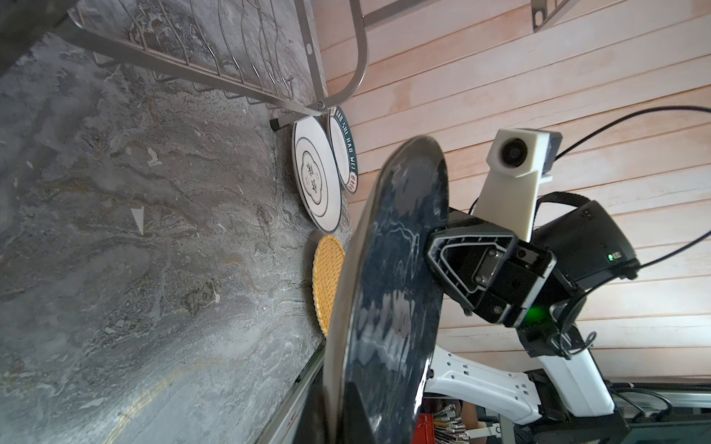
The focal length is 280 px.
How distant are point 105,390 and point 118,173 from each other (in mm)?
131

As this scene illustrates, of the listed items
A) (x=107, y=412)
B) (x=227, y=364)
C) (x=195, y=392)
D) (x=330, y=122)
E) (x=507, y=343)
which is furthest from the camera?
(x=507, y=343)

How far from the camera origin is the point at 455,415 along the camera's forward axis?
72.6cm

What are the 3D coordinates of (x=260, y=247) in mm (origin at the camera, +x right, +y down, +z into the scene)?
(-115, 29, 326)

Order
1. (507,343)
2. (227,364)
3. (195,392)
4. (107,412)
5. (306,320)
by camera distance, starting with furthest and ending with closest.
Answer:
(507,343), (306,320), (227,364), (195,392), (107,412)

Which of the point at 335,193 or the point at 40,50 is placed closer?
the point at 40,50

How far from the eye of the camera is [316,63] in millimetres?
368

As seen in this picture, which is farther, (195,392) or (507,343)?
(507,343)

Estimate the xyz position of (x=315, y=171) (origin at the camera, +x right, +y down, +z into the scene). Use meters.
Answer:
(-0.077, -0.086, 0.519)

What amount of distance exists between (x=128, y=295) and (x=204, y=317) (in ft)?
0.23

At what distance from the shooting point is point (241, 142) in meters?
0.33

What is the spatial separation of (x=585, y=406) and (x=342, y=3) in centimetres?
90.3

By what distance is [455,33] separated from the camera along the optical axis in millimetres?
694

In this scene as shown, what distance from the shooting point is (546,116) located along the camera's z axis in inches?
26.52

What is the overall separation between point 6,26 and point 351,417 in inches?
6.80

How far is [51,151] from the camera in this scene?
150 mm

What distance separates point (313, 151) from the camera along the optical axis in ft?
1.73

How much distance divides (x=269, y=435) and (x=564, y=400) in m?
0.42

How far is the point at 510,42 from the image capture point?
0.67 m

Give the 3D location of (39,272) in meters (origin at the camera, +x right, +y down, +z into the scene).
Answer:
(-0.168, 0.025, 0.134)

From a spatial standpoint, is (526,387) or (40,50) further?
(526,387)

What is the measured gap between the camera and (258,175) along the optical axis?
1.147 ft

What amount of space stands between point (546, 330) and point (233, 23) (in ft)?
1.63
